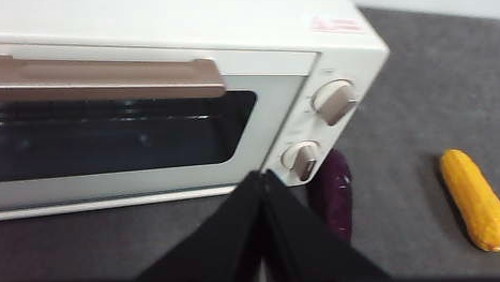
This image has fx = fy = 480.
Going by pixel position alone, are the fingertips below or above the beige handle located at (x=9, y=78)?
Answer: Below
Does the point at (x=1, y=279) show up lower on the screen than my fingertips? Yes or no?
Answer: Yes
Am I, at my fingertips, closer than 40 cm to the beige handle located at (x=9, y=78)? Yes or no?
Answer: Yes
